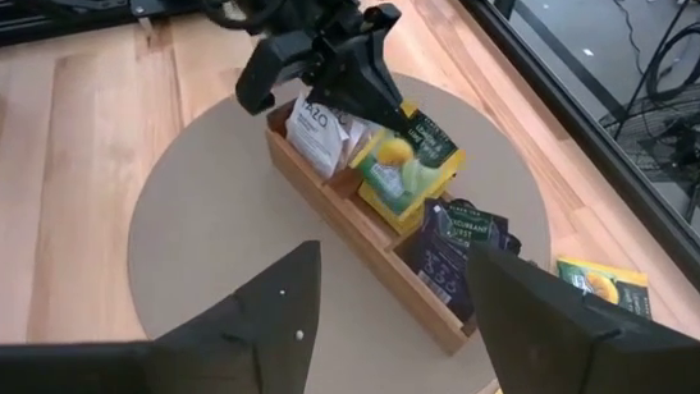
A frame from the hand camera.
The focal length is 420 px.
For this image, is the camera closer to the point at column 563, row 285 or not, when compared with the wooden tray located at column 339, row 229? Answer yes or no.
yes

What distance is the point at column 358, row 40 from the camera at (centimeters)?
29.1 centimeters

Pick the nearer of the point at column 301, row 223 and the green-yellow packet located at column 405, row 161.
the green-yellow packet located at column 405, row 161

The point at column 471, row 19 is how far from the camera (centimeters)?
54.7 centimeters

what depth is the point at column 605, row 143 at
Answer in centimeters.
41.0 centimeters

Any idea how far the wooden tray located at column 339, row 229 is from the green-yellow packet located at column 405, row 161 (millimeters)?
83 millimeters

